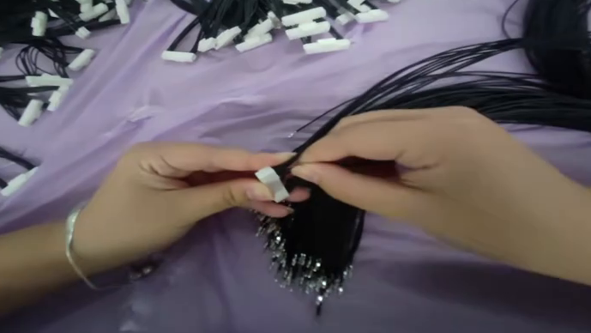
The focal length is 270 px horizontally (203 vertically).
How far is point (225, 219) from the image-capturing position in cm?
18.1

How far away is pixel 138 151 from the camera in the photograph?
129mm

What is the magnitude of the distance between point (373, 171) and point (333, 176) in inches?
0.71

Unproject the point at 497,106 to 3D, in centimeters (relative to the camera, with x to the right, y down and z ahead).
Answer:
(12.4, -5.1, 17.6)

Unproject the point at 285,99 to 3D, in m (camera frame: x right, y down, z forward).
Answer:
(-0.007, -0.067, 0.198)

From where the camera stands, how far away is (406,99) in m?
0.187

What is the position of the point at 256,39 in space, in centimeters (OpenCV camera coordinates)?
(-3.2, -14.1, 20.1)

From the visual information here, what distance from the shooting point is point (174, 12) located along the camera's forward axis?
22.7 cm

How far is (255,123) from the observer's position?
19.8 cm

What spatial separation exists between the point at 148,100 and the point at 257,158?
13.2cm

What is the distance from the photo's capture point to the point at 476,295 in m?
0.174

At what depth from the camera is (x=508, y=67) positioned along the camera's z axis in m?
0.196

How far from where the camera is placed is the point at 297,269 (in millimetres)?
176

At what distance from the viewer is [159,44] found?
0.710ft
